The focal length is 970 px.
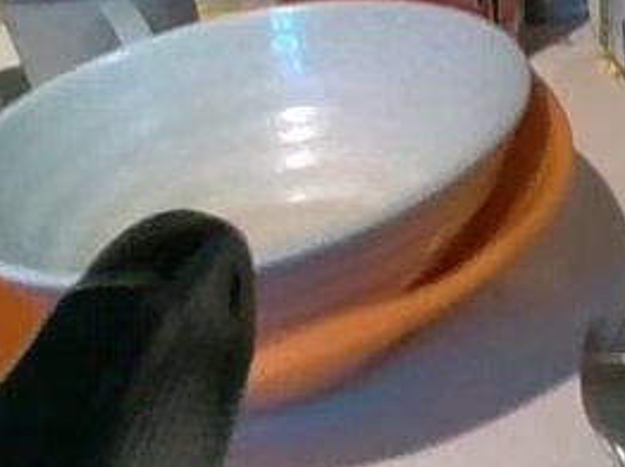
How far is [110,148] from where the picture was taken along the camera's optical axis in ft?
1.019

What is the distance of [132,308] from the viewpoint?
83 mm

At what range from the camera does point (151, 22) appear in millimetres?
394

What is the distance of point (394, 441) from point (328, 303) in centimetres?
5.9

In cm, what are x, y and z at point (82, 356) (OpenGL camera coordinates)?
(-1.7, -0.9, -7.8)

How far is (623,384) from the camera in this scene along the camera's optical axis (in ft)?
0.720

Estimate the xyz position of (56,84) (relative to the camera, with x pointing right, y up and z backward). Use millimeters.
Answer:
(-78, 47, -312)

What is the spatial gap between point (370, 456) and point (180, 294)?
6.67 inches

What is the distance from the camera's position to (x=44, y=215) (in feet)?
0.951

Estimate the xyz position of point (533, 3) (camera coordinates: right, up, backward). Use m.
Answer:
(0.105, 0.110, -0.445)

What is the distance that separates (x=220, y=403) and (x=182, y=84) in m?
0.239

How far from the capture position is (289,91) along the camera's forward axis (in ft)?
1.047

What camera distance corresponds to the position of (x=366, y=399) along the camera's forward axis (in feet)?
0.861

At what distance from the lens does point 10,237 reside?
0.891 ft

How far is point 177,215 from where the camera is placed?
0.103 meters
